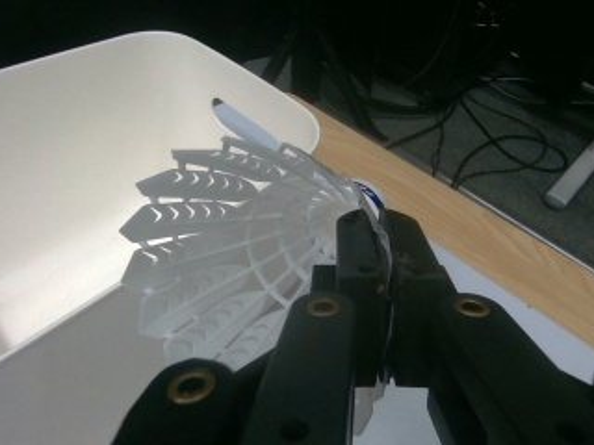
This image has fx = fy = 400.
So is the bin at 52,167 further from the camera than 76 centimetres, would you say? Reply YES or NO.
NO
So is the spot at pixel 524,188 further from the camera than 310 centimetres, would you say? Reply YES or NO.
NO
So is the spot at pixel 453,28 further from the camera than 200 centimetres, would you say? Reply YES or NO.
NO
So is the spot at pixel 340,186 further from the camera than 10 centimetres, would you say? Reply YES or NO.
YES
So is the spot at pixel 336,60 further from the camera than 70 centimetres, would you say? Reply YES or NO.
YES
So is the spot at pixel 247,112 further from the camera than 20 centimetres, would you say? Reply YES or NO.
YES
